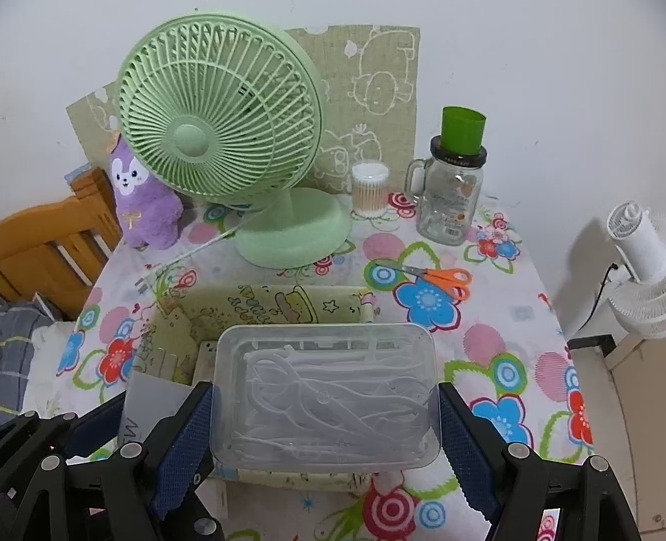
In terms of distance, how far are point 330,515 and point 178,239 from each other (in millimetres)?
464

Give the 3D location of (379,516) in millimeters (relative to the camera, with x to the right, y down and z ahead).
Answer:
(42, 210, 204)

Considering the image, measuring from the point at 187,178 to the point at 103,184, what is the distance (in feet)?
1.17

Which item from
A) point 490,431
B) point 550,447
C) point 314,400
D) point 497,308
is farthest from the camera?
point 497,308

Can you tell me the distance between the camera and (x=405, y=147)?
0.47 metres

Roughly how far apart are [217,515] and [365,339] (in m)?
0.23

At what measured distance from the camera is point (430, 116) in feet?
1.40

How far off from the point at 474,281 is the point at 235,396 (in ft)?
1.15

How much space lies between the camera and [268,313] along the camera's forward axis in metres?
0.28

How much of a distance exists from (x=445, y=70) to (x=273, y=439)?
488mm

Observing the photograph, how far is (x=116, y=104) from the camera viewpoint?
8.98 inches

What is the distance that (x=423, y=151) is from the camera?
47.2 cm

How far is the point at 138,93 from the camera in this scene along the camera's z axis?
203mm

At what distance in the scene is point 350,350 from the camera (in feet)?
0.39

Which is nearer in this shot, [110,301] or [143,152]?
[143,152]

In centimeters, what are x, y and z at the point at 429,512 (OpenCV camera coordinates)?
(8.8, 20.8, 20.1)

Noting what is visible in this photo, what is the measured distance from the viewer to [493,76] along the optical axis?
1.187ft

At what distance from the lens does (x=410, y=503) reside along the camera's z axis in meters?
0.21

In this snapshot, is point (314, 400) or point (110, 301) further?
point (110, 301)

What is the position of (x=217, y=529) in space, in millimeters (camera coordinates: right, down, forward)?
(-35, 77, 65)

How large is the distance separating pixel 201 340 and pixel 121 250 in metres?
0.33

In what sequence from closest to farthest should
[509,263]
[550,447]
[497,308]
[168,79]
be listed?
[168,79] → [550,447] → [497,308] → [509,263]

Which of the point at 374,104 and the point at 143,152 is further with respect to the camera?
the point at 374,104
